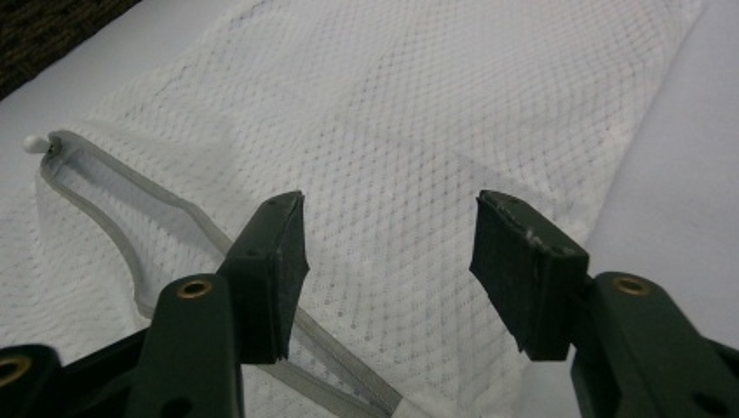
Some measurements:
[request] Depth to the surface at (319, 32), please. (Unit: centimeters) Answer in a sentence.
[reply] The surface at (319, 32) appears at a camera distance of 25.8cm.
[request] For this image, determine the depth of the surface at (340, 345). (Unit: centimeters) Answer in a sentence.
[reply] The surface at (340, 345) sits 14.4cm from the camera.
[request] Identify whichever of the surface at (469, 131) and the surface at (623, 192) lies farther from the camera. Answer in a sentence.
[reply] Of the surface at (469, 131) and the surface at (623, 192), the more distant from the viewpoint is the surface at (469, 131).
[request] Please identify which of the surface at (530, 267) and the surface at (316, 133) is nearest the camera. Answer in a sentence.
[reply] Of the surface at (530, 267) and the surface at (316, 133), nearest the camera position is the surface at (530, 267).
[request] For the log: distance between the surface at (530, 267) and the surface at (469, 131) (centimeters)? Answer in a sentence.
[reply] The vector from the surface at (530, 267) to the surface at (469, 131) has a length of 13.2cm.
